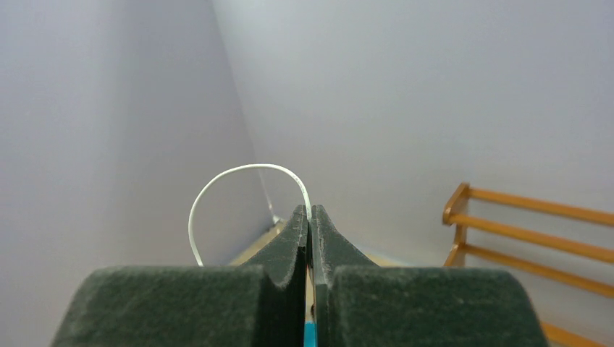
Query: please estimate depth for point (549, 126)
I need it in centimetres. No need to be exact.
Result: The depth is 48 centimetres.
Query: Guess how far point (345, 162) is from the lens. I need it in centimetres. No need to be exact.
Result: Its depth is about 80 centimetres.
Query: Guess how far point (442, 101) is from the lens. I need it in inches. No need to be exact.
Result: It's roughly 22 inches from the lens.
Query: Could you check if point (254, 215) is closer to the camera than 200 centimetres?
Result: yes
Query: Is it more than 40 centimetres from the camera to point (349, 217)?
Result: yes
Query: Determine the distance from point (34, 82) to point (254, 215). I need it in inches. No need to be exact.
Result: Estimated: 26 inches.
